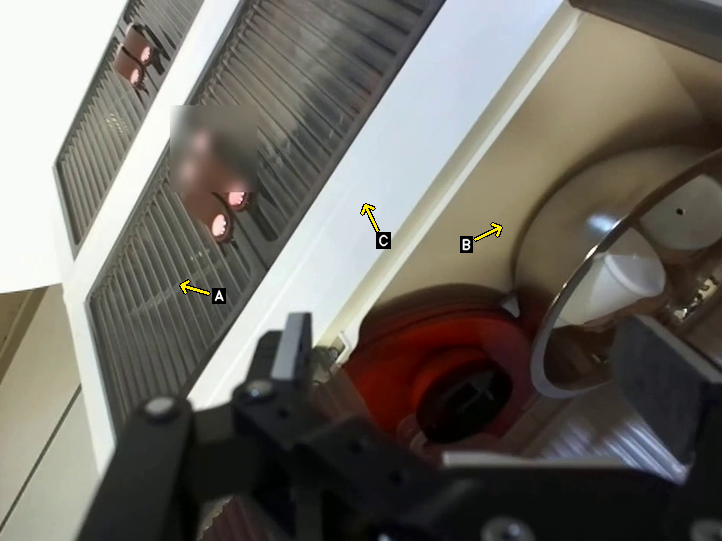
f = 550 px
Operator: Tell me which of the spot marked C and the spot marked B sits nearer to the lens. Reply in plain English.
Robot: The nearer to the camera, of the spot marked C and the spot marked B, is the spot marked C.
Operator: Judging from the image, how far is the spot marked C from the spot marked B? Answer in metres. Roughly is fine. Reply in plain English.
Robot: A string stretched from the spot marked C to the spot marked B would measure 0.11 meters.
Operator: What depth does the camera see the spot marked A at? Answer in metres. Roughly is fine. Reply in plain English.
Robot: The distance between the lens and the spot marked A is 0.39 meters.
